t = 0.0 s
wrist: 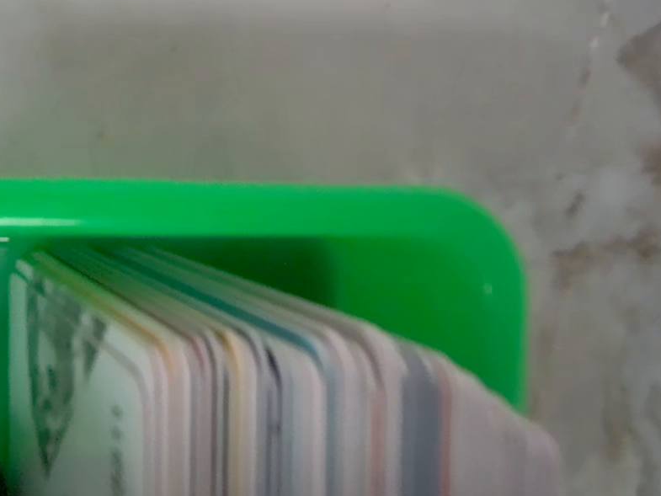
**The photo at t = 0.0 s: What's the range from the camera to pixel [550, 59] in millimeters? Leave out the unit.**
111

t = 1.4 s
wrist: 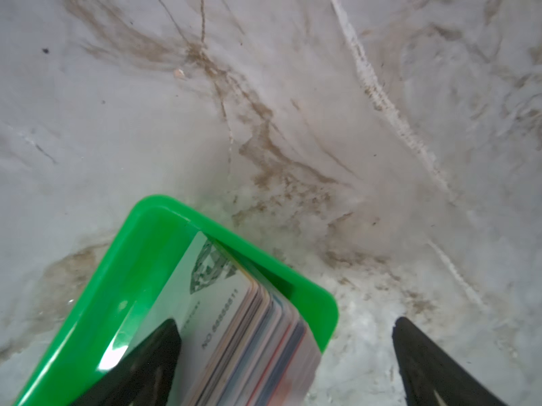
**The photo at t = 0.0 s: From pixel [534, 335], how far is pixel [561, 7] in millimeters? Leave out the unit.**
56

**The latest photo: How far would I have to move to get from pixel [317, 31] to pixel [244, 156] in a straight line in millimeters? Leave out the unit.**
87

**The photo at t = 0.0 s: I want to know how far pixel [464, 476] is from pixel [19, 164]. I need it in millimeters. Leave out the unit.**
79

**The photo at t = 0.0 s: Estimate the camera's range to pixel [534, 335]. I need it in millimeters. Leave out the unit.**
118

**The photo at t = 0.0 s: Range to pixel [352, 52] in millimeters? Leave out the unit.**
101

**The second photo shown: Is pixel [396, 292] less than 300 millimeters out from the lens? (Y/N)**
Y.

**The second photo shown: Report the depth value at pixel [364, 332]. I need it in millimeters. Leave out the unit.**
143

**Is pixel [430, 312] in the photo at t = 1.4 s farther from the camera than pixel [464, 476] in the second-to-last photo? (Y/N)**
Y.

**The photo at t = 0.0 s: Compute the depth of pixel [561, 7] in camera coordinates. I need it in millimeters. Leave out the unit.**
110

